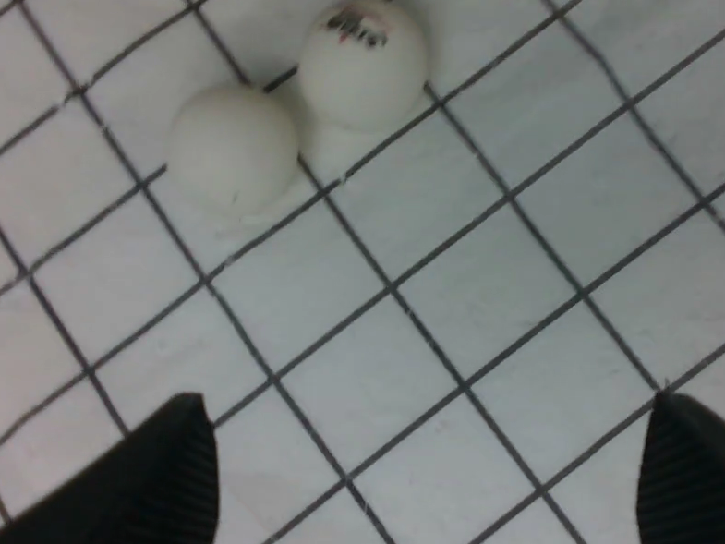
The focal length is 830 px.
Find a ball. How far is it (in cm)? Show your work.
Position in the image: (362, 62)
Edges: (346, 126), (383, 0)
Span in pixels = √((383 − 346)² + (126 − 0)²) = 131 px
Actual span ≈ 3.9 cm
Distance = focal length × actual span / span in pixels = 830 × 3.9 / 131 = 24.7 cm
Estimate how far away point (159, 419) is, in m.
0.10
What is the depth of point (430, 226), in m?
0.26
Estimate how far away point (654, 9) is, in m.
0.26
